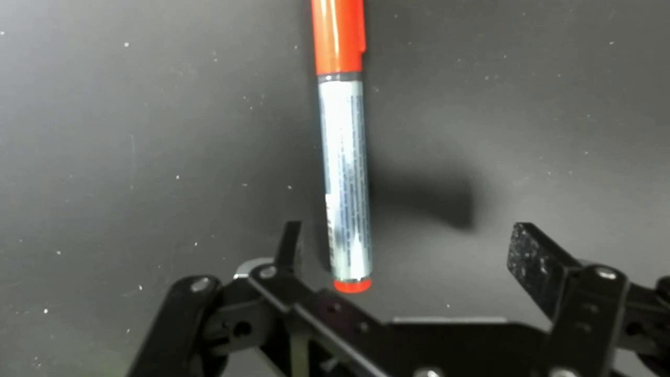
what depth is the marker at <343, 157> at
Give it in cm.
16.1 cm

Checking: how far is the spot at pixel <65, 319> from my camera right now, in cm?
18.4 cm

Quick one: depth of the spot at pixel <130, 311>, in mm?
185 mm

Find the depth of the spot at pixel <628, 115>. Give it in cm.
17.9 cm

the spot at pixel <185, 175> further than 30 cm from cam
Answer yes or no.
No

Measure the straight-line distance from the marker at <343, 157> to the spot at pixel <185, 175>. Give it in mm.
71 mm

